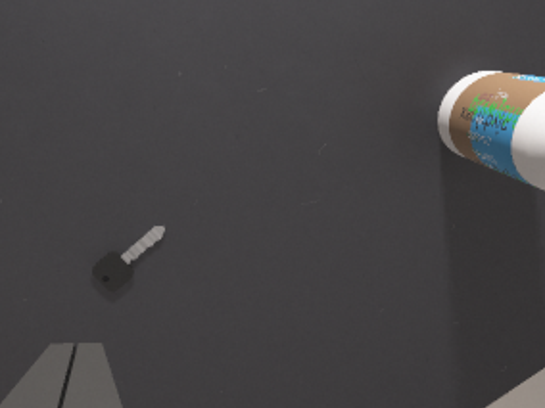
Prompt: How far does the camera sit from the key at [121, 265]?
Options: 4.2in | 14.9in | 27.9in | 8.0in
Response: 14.9in

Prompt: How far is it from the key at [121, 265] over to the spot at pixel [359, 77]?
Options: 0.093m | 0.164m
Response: 0.164m

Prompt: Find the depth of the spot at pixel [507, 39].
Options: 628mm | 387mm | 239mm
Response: 387mm

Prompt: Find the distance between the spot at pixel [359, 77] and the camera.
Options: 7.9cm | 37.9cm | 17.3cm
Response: 37.9cm

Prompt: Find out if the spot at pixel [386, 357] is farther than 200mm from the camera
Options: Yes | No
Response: Yes

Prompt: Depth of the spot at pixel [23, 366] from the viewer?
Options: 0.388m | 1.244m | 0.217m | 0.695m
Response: 0.388m

